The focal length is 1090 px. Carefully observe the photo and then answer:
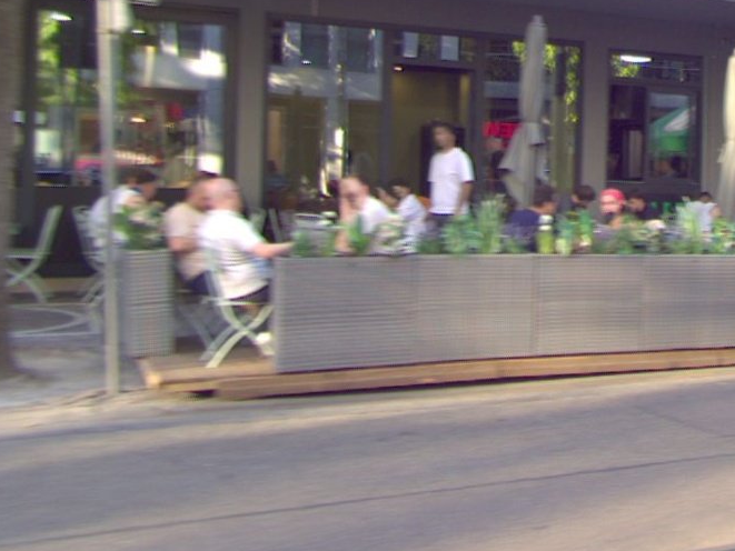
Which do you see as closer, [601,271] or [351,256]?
[351,256]

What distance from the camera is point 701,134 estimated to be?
1470 cm

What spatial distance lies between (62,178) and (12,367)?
15.2 feet

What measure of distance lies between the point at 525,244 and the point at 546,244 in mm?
193

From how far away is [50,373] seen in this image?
8.52 metres

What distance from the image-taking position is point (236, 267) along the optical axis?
811cm

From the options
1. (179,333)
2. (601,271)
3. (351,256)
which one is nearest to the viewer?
(351,256)

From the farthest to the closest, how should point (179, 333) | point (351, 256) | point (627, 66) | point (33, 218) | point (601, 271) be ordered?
point (627, 66)
point (33, 218)
point (179, 333)
point (601, 271)
point (351, 256)

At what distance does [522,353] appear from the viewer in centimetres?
843

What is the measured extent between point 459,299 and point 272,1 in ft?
19.7

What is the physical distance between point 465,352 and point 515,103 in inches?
84.6

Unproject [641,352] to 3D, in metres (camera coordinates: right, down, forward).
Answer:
(2.18, 0.62, 8.70)

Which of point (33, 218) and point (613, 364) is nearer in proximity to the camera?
point (613, 364)

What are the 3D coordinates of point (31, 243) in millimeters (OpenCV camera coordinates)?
(-3147, -331, 11828)

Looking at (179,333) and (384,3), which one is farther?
(384,3)

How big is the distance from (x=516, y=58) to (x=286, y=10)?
15.6 feet

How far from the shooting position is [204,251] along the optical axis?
8076mm

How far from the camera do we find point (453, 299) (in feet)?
26.9

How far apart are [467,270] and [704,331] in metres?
2.21

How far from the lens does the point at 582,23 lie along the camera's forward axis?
14.1 meters

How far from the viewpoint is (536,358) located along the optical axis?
8467 mm

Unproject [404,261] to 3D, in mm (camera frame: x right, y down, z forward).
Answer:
(275, -96, 8046)

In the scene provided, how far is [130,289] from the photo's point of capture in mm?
8671
